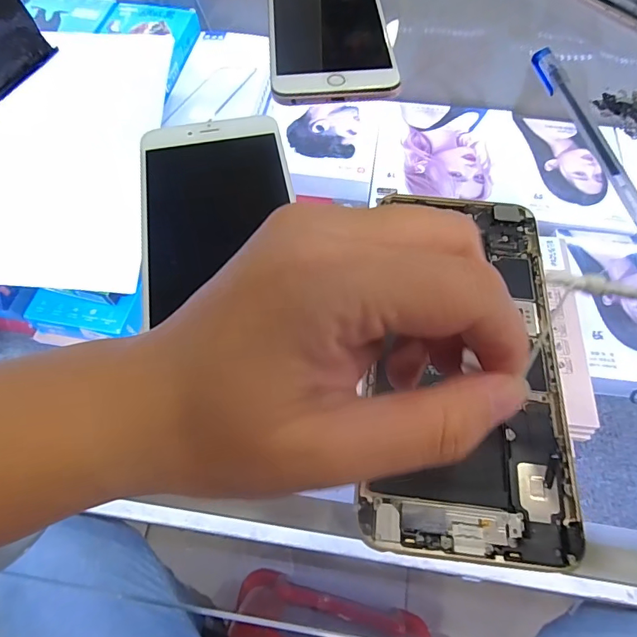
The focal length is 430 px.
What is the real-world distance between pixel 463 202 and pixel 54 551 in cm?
50.1

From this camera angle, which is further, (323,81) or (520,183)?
(520,183)

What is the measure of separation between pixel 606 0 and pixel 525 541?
34.9 cm

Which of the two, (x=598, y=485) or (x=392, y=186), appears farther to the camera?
(x=392, y=186)

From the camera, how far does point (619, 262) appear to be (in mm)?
478

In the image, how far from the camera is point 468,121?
0.570m

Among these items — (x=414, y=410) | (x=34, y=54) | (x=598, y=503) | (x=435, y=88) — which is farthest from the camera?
(x=435, y=88)

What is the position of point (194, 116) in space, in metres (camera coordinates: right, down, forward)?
(-0.131, -0.215, 0.461)

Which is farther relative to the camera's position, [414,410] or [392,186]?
[392,186]

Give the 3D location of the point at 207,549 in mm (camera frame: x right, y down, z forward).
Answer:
(-221, 461, 876)

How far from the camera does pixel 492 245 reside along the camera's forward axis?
20.6cm

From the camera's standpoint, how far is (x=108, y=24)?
516mm

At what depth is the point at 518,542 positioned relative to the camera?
148 millimetres

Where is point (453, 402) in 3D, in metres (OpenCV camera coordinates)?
(0.032, 0.020, 0.102)

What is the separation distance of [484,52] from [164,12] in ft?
1.380

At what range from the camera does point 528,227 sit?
0.683 ft

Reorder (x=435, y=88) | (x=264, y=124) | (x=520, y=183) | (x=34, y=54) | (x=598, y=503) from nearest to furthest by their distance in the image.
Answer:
(x=264, y=124) → (x=34, y=54) → (x=598, y=503) → (x=520, y=183) → (x=435, y=88)

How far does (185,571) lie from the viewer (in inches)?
33.06

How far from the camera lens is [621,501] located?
1.335 feet

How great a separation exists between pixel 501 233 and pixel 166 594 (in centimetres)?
51.2

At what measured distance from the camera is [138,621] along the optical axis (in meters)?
0.420

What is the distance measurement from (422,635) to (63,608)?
70.5 centimetres

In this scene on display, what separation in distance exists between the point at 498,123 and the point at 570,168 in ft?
0.353
